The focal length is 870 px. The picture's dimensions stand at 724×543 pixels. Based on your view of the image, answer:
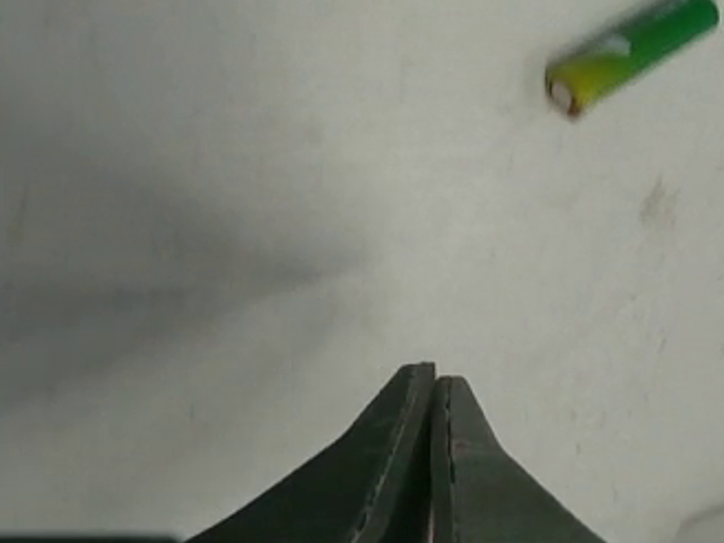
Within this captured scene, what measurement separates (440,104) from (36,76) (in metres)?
0.071

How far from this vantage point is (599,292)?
224 millimetres

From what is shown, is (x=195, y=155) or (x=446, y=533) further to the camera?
(x=195, y=155)

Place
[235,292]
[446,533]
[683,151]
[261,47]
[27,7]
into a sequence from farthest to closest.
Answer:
[683,151]
[235,292]
[261,47]
[27,7]
[446,533]

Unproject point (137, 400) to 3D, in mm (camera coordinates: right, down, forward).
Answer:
(-39, 23, 157)

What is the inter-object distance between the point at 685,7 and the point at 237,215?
0.347 feet

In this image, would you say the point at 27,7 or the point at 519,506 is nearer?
the point at 519,506

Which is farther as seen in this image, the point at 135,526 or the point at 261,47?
the point at 135,526

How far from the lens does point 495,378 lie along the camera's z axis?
217 millimetres

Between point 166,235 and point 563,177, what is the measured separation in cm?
9.3

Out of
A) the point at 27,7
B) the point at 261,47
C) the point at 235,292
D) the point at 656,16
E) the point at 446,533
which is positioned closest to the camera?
the point at 446,533

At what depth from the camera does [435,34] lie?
6.08 inches

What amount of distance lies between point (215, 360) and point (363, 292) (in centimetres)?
3.2

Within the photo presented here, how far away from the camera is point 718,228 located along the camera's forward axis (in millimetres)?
245

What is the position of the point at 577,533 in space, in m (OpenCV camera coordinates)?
(0.020, 0.025, 0.079)

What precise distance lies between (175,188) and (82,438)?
47 mm

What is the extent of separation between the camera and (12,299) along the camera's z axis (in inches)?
5.32

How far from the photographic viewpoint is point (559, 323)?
22.1 cm

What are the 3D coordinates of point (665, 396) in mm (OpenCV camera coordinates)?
(101, 41, 278)

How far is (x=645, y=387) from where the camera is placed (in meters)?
0.266

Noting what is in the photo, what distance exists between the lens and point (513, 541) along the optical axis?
3.03 inches

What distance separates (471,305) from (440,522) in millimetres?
115

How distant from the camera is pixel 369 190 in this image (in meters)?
0.163
